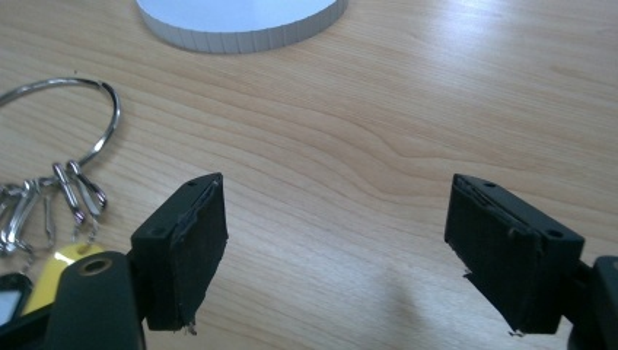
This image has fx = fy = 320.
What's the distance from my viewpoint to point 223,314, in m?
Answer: Close to 0.122 meters.
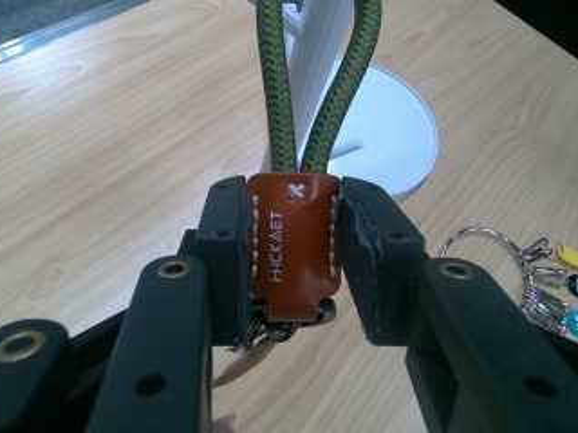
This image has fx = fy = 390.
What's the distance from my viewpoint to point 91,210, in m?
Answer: Close to 0.303 meters.
